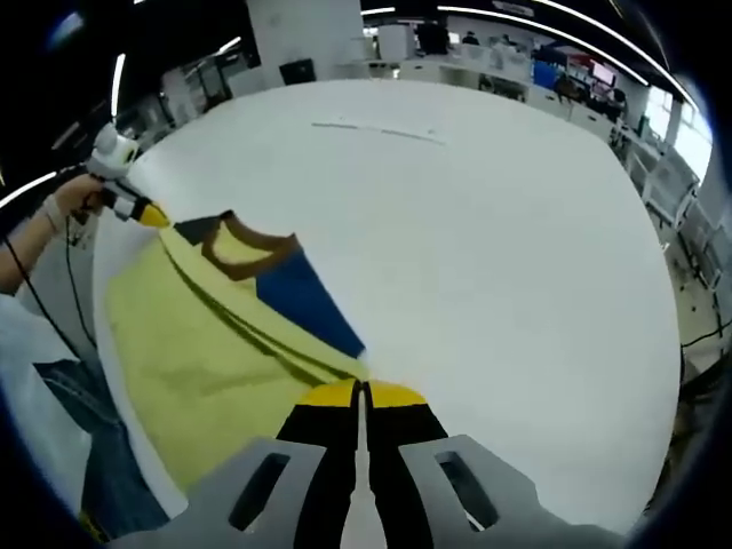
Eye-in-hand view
How much further away from here is point (x=400, y=109) than the blue sleeve located at (x=307, y=300) in inches? No need to be exact.
Approx. 11 in.
I'm wondering how far the collar located at (x=246, y=254) is from point (x=511, y=248). Use inches. No need to be exact.
Approx. 10 in.
What is the depth value of the collar located at (x=246, y=254) in inches? No need to be exact.
Approx. 9 in.
Depth estimate for point (x=411, y=411), please. Use inches. No need to be exact.
Approx. 3 in.
What's the 3D distance point (x=238, y=219) to the blue sleeve located at (x=307, y=300) in inches? No need to be exact.
Approx. 6 in.
Next: point (x=511, y=248) or point (x=523, y=443), which is closer to the camera?
Point (x=523, y=443).
Point (x=275, y=316) — depth in inches? No need to be exact.
Approx. 7 in.
